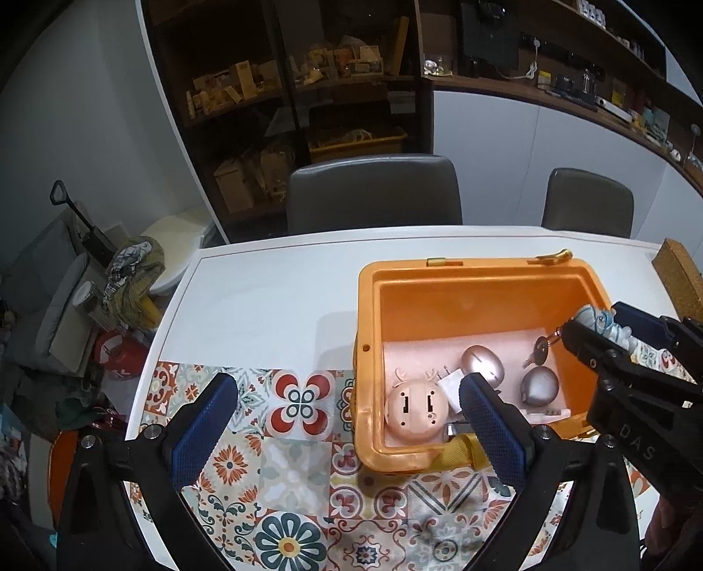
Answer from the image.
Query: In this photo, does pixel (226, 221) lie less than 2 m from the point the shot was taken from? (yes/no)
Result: Yes.
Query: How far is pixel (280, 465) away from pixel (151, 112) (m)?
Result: approx 1.523 m
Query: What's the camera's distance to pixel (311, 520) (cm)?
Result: Maybe 23.9 cm.
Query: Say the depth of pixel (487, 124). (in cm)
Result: 64.2 cm, roughly.
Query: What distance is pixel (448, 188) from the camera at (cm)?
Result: 52.1 cm from the camera.
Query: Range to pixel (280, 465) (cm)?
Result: About 28.7 cm.
